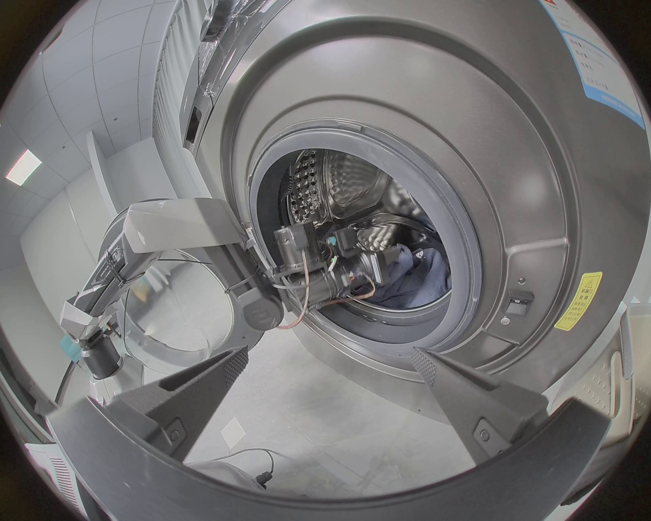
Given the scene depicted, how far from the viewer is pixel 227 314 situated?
14.03 inches

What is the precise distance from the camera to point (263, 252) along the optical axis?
0.323m

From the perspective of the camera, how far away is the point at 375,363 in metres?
0.295

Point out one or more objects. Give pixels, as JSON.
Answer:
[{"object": "thin cable", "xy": [254, 449]}]

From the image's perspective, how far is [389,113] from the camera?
8.6 centimetres

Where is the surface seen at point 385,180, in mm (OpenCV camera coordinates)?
(137, -186, 381)

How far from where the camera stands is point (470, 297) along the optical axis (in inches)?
4.50

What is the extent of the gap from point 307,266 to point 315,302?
0.057 m

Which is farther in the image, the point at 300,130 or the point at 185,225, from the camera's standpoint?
the point at 185,225

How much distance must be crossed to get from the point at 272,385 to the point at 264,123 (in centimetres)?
75.3

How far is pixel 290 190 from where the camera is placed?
270 mm

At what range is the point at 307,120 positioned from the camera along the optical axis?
12.0 cm

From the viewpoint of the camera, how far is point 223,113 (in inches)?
6.19

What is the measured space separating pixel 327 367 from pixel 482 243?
63.2 centimetres

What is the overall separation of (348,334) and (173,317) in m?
0.407

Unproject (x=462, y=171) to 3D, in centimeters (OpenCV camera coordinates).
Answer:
(7.9, -5.1, 8.0)

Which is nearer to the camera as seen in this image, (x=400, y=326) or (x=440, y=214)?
(x=440, y=214)

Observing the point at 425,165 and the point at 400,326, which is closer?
the point at 425,165
